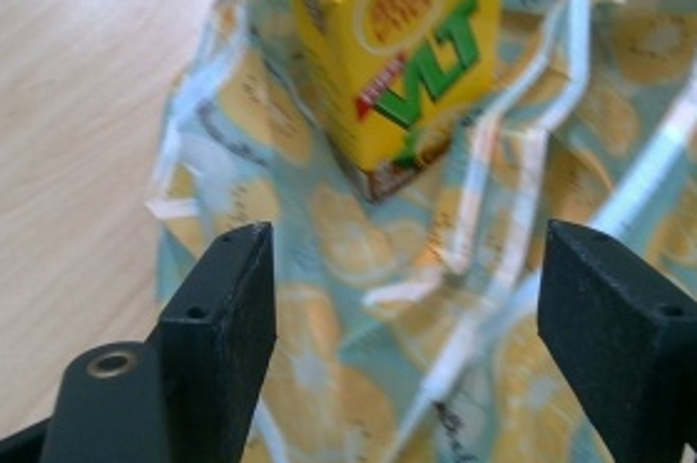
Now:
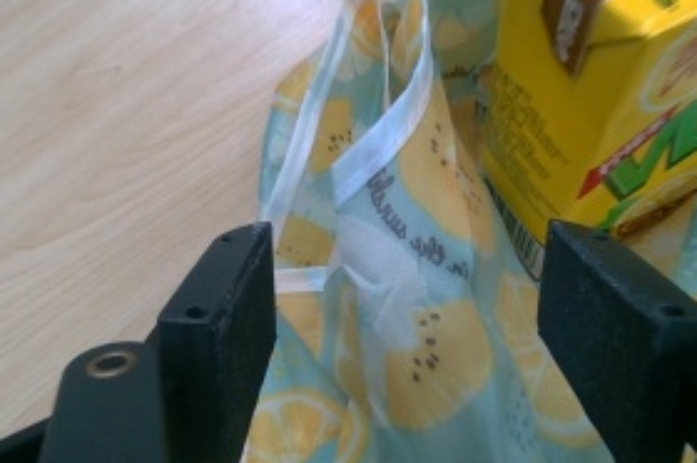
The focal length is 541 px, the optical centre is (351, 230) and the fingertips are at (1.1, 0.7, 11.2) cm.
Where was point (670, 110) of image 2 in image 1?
[400, 54]
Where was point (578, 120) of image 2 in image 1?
[336, 64]
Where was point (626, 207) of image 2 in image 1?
[417, 136]
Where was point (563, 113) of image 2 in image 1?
[331, 61]
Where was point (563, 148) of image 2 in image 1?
[339, 86]
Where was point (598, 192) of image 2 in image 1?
[377, 120]
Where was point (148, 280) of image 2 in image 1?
[79, 235]
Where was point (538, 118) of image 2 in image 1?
[325, 70]
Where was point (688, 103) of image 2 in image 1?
[414, 49]
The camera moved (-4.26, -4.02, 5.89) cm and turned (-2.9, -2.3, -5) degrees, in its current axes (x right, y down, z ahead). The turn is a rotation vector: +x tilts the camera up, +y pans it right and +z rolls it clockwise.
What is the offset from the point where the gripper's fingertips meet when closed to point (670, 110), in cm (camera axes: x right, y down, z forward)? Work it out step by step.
In image 1: (400, 54)
Lens distortion: small
With the camera's turn undone = (400, 54) rotated by (2.9, 2.3, 5) degrees = (440, 28)
Parallax in x = 440 - 670 = -230 px
Pixels from centre = 440 - 351 = 89 px
Depth = (focal length · move right - pixels from centre · move ahead) / parallax = (541 · (-4.26) - 89 · 5.89) / (-230) = (-2304.66 - 524.21) / (-230) = -2828.87 / (-230) = 12.3 cm
Right of the camera = (x - centre x) · depth / focal length = (670 - 351) · 12.3 / 541 = 7.3 cm
Down from the camera = (y - centre y) · depth / focal length = (110 - 230) · 12.3 / 541 = -2.7 cm
Offset = (right, down, depth) - fingertips = (7.3, -2.7, 12.3) - (1.1, 0.7, 11.2) = (6.2, -3.4, 1.1) cm
Is that point where the fingertips would close? no
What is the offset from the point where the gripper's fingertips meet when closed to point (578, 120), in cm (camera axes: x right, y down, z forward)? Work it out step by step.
In image 1: (336, 64)
Lens distortion: small
With the camera's turn undone = (336, 64) rotated by (2.9, 2.3, 5) degrees = (374, 34)
Parallax in x = 374 - 578 = -204 px
Pixels from centre = 374 - 351 = 23 px
Depth = (focal length · move right - pixels from centre · move ahead) / parallax = (541 · (-4.26) - 23 · 5.89) / (-204) = (-2304.66 - 135.47) / (-204) = -2440.13 / (-204) = 12.0 cm
Right of the camera = (x - centre x) · depth / focal length = (578 - 351) · 12.0 / 541 = 5.0 cm
Down from the camera = (y - centre y) · depth / focal length = (120 - 230) · 12.0 / 541 = -2.4 cm
Offset = (right, down, depth) - fingertips = (5.0, -2.4, 12.0) - (1.1, 0.7, 11.2) = (3.9, -3.1, 0.8) cm
Is that point where the fingertips would close? no
